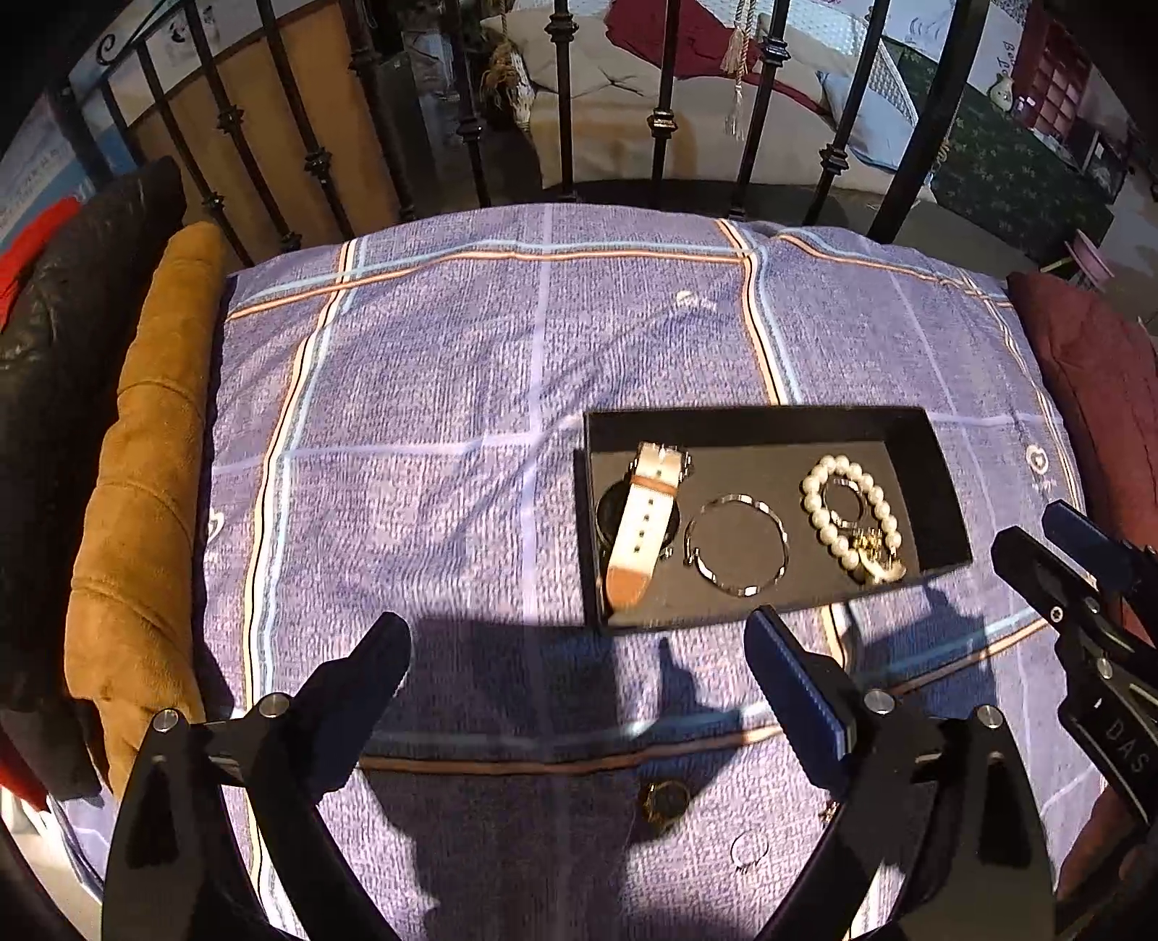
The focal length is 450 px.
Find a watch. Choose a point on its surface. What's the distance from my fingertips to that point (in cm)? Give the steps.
Where the fingertips would meet: at (577, 603), depth ≈ 13.1 cm
Watch: at (657, 472), depth ≈ 16.2 cm
Ahead = object depth − fingertip depth = 16.2 − 13.1 = 3.1 cm
Right of the fingertips ≈ 2.9 cm
Down from the fingertips ≈ -4.0 cm
Distance = √(ahead² + right² + down²) = √(3.1² + 2.9² + (-4.0)²) = 5.8 cm
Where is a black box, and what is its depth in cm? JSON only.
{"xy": [758, 452], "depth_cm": 23.0}
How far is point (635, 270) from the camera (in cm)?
28.3
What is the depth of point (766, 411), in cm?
19.7
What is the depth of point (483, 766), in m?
0.163
